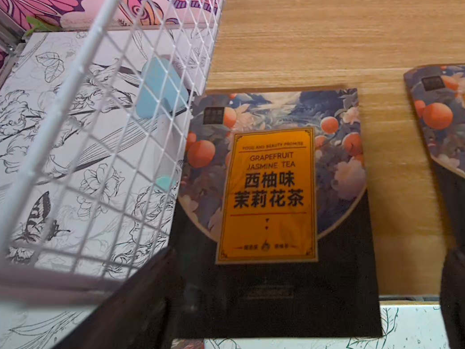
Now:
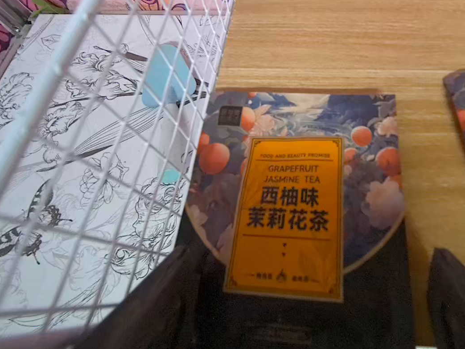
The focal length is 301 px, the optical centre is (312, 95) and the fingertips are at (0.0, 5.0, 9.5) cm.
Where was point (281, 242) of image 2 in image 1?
[264, 218]
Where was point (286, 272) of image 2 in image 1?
[269, 242]
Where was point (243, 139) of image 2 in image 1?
[226, 134]
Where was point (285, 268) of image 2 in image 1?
[268, 239]
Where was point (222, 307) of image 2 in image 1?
[215, 277]
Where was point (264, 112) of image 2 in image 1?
[244, 110]
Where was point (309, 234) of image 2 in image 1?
[288, 209]
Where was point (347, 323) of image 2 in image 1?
[322, 277]
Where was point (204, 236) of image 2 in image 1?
[196, 220]
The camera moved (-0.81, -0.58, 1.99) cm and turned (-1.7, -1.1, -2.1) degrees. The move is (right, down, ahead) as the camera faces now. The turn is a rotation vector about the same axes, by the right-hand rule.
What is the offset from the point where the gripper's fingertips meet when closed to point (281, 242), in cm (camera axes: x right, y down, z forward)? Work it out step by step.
Match in image 1: (264, 218)
Lens distortion: small
Without the rotation = (264, 218) rotated by (1.7, 1.1, 2.1) degrees = (266, 206)
Parallax in y = 206 - 242 = -36 px
Pixels from centre = 206 - 95 = 111 px
Depth = (focal length * move down - pixels from centre * move ahead) / parallax = (301 * (-0.58) - 111 * 1.99) / (-36) = (-174.58 - 220.89) / (-36) = -395.47 / (-36) = 11.0 cm
Right of the camera ≈ -1.1 cm
Down from the camera ≈ 5.1 cm
From the fingertips = (right, down, depth) - fingertips = (-1.1, 5.1, 11.0) - (0.0, 5.0, 9.5) = (-1.1, 0.1, 1.5) cm
Would closing now pinch that exact spot? maybe
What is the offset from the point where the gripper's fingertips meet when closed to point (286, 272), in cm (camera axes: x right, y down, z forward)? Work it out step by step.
Match in image 1: (269, 242)
Lens distortion: small
Without the rotation = (269, 242) rotated by (1.7, 1.1, 2.1) degrees = (270, 229)
Parallax in y = 229 - 272 = -43 px
Pixels from centre = 229 - 95 = 134 px
Depth = (focal length * move down - pixels from centre * move ahead) / parallax = (301 * (-0.58) - 134 * 1.99) / (-43) = (-174.58 - 266.66) / (-43) = -441.24 / (-43) = 10.3 cm
Right of the camera ≈ -0.9 cm
Down from the camera ≈ 5.7 cm
From the fingertips = (right, down, depth) - fingertips = (-0.9, 5.7, 10.3) - (0.0, 5.0, 9.5) = (-0.9, 0.7, 0.8) cm
Would closing now pinch that exact spot? yes
